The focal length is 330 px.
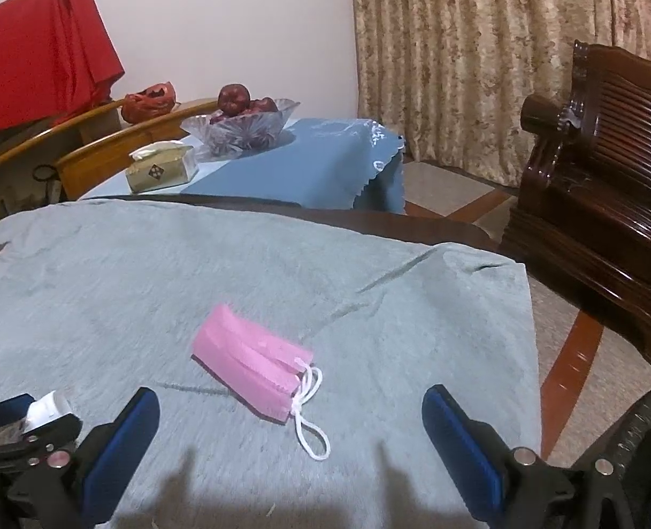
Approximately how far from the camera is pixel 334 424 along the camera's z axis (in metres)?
0.17

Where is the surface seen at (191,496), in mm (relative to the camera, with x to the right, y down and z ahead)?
(-68, 121, 130)

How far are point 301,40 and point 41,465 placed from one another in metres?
2.31

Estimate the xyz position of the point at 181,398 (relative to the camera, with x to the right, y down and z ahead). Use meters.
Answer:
(-0.091, 0.085, 0.183)

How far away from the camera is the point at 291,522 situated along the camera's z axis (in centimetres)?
12.1

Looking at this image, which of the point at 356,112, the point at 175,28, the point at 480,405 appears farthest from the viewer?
the point at 356,112

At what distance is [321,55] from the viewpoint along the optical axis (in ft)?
6.38

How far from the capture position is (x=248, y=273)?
0.29 m

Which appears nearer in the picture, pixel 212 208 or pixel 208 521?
pixel 208 521

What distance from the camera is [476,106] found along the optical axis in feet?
5.55

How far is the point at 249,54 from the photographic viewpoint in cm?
161.7

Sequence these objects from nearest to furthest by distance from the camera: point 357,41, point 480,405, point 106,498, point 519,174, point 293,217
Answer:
point 106,498 < point 480,405 < point 293,217 < point 519,174 < point 357,41

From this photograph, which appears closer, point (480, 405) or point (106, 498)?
point (106, 498)

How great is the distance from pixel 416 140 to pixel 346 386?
2.22m

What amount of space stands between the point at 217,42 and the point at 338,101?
101.7cm

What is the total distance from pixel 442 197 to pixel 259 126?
126.2cm

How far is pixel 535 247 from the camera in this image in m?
0.99

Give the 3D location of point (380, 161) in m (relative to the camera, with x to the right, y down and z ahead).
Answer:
(0.145, -0.268, 0.825)

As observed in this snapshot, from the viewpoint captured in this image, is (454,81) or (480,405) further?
(454,81)

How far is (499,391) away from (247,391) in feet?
0.49

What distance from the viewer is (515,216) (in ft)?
3.38

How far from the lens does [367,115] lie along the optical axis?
2326 mm

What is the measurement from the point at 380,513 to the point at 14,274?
1.863 feet
